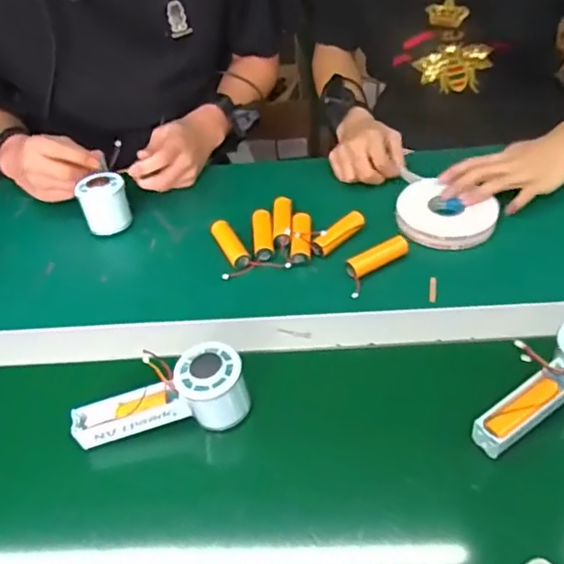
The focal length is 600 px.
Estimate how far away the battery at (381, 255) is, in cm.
66.6
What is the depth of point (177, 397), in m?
0.503
